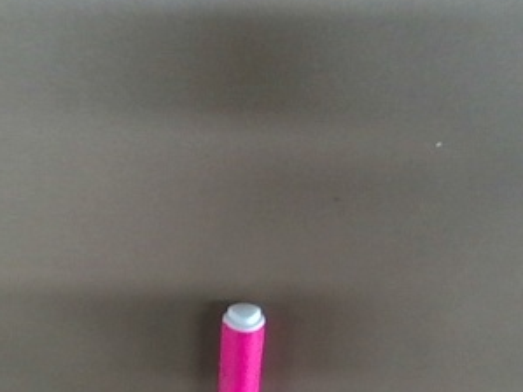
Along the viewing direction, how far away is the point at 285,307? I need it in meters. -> approx. 0.255 metres
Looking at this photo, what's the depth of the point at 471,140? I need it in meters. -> approx. 0.239 metres
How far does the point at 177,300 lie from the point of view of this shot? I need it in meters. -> approx. 0.253 metres
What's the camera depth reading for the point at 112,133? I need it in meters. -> approx. 0.233 metres
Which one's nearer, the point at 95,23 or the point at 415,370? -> the point at 95,23
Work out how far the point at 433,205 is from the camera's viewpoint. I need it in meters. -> approx. 0.245 metres
